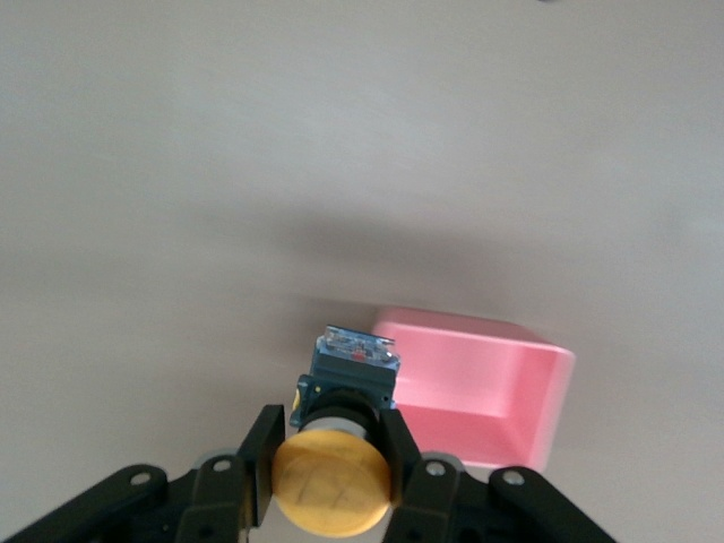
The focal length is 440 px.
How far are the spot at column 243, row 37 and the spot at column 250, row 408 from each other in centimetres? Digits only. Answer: 32.1
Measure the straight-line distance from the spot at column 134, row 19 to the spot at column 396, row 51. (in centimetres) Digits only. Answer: 20.7
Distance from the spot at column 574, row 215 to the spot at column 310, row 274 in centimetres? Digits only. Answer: 23.5
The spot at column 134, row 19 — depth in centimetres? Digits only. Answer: 33.9
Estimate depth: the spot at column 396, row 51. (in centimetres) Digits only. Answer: 34.7
